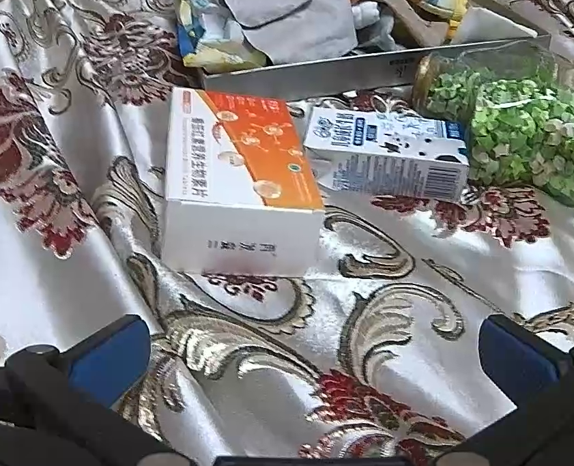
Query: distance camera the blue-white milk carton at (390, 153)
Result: 12.6 in.
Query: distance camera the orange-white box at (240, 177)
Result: 9.6 in.
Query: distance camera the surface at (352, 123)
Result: 13.5 in.
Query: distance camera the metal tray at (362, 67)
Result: 15.5 in.
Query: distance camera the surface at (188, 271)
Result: 9.5 in.
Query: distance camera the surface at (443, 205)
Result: 12.4 in.
